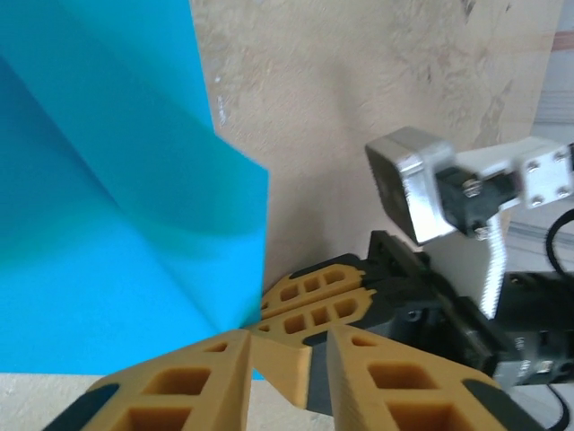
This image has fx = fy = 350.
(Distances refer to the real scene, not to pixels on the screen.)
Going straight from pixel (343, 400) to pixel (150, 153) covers 9.8 cm.
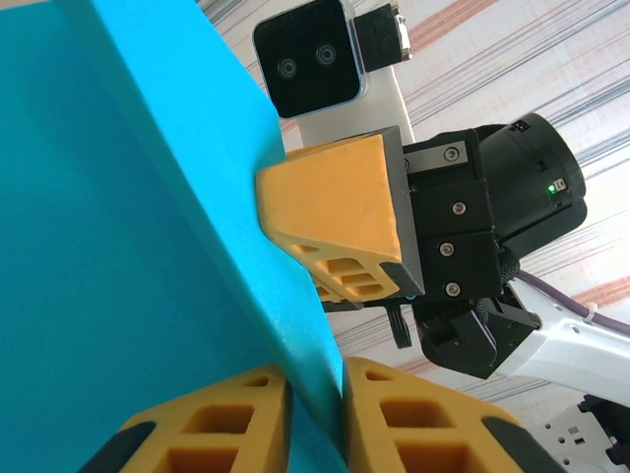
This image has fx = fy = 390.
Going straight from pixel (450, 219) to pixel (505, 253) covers 10.8 cm.
